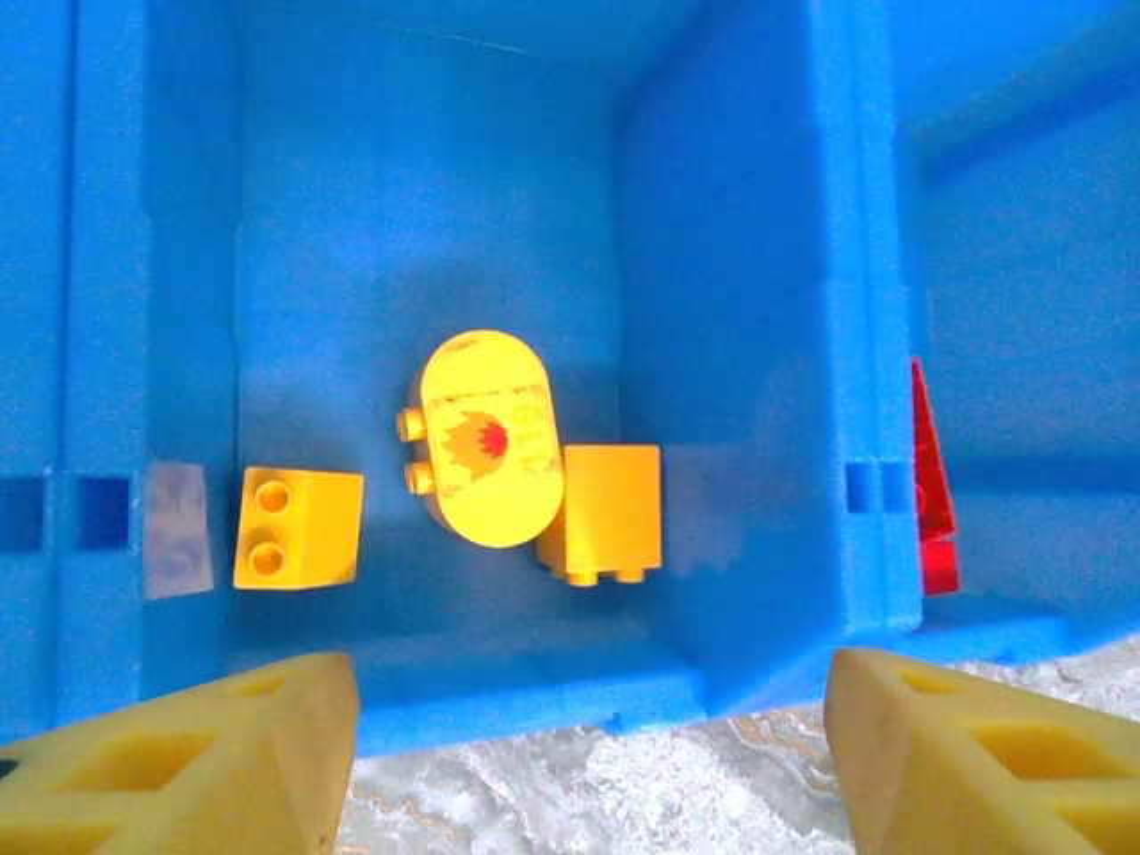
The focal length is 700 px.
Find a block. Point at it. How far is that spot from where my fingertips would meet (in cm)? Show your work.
Where the fingertips would meet: at (588, 691), depth ≈ 9.3 cm
Block: at (608, 512), depth ≈ 21.4 cm
Forward = object depth - fingertip depth = 21.4 - 9.3 = 12.1 cm
Right of the fingertips ≈ 0.8 cm
Down from the fingertips ≈ -0.9 cm
Straight-line distance = sqrt(forward^2 + right^2 + down^2) = sqrt(12.1^2 + 0.8^2 + (-0.9)^2) = 12.2 cm
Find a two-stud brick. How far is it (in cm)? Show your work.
Location: (298, 528)
Opposite edges: (294, 590), (304, 471)
Span in the image = sqrt((304 - 294)^2 + (590 - 471)^2) = 119 px
True span ≈ 3.1 cm
Distance from the camera = focal length * true span / span in the image = 700 * 3.1 / 119 = 18.2 cm
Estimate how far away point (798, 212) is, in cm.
16.7
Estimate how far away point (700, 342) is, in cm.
20.6
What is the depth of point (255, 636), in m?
0.21
